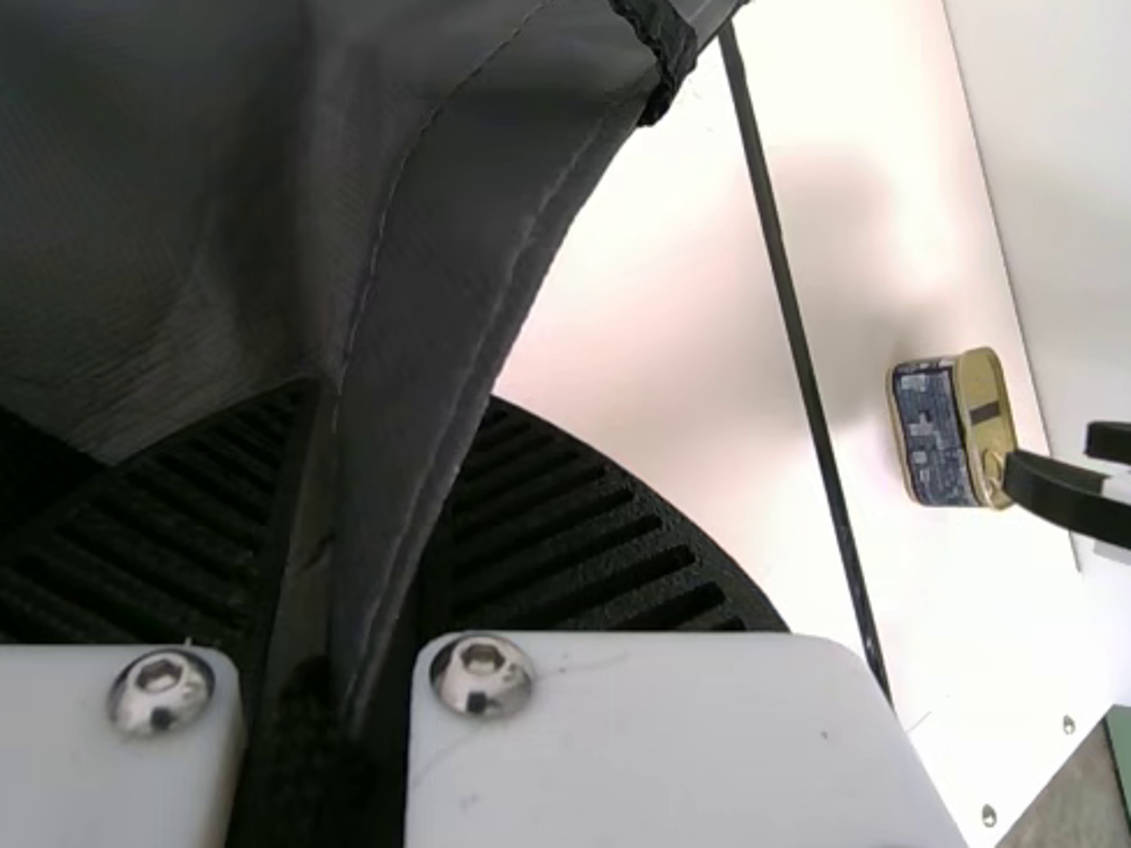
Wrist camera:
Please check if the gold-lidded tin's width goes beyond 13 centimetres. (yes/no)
No.
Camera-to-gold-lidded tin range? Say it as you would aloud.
Fifty-five centimetres.
